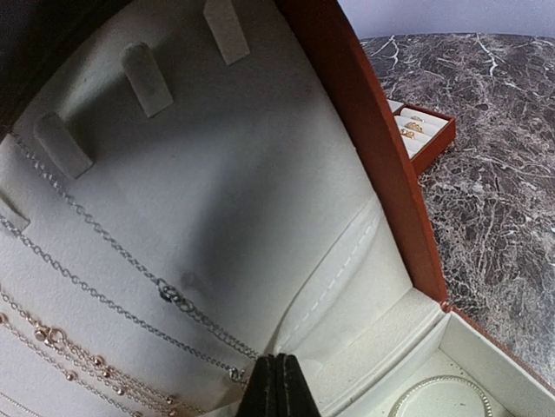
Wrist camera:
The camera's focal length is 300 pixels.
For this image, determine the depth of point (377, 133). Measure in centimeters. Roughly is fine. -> 8 centimetres
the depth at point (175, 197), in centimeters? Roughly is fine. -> 7 centimetres
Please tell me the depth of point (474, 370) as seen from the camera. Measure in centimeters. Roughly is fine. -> 11 centimetres
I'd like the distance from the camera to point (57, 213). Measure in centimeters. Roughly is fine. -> 6 centimetres
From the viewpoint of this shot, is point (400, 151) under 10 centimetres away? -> yes
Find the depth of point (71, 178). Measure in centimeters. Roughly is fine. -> 6 centimetres
